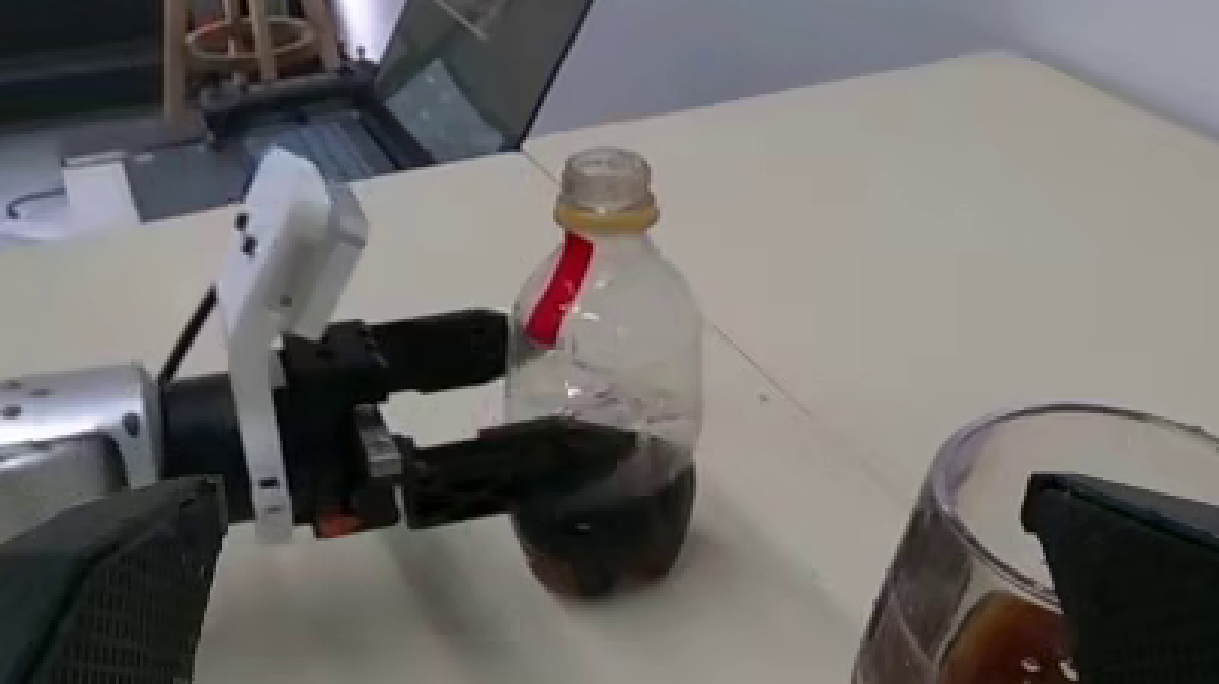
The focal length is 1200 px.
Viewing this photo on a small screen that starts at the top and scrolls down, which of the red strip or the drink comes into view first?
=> The red strip.
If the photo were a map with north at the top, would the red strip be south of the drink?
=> No.
